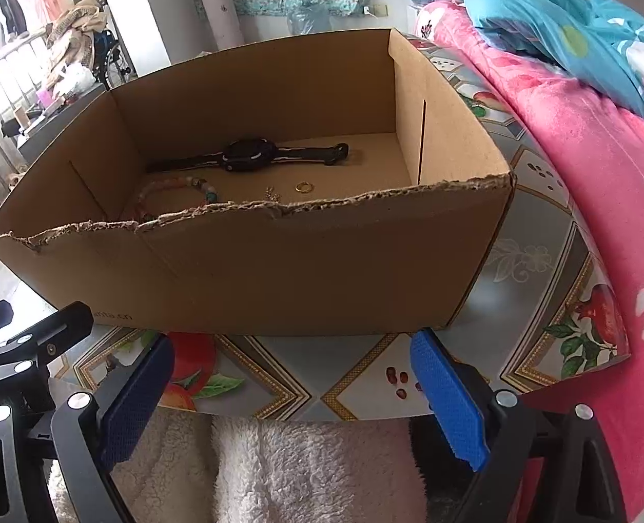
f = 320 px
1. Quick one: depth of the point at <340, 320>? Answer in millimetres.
Depth: 163 millimetres.
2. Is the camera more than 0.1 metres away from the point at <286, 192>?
yep
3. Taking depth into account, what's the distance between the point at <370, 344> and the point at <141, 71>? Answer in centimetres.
The distance is about 212.7 centimetres.
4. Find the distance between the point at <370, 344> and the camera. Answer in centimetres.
It's about 17.9 centimetres away.
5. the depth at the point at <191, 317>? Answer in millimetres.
That's 169 millimetres.
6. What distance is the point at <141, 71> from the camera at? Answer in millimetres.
Depth: 1475 millimetres.
